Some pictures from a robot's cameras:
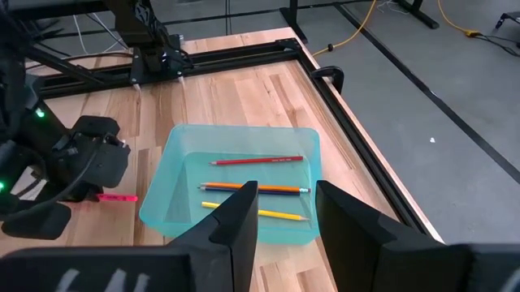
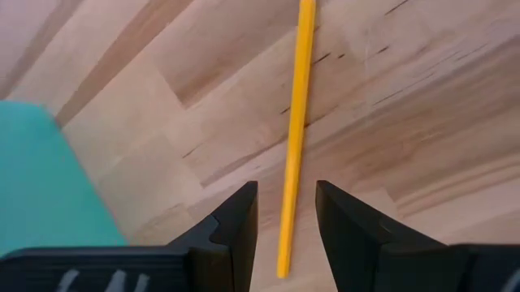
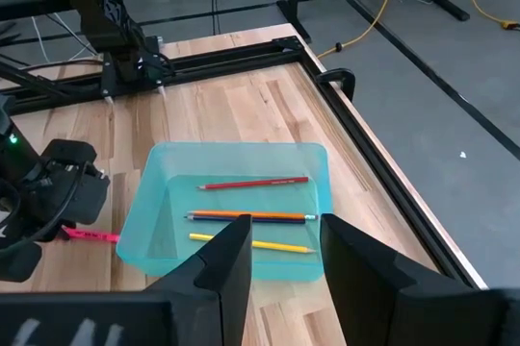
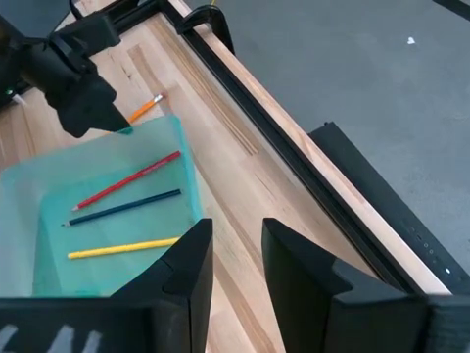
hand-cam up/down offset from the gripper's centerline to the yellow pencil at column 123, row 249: Down 17 cm
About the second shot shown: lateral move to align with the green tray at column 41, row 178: Left 16 cm
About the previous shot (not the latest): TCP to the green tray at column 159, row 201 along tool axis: 33 cm
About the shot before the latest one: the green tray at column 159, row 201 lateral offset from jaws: Left 16 cm
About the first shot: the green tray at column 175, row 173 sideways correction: Left 17 cm
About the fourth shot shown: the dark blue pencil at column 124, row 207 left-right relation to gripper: Left
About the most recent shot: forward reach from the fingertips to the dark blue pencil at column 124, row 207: 29 cm
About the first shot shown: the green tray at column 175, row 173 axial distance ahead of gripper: 32 cm
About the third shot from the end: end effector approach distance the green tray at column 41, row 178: 6 cm
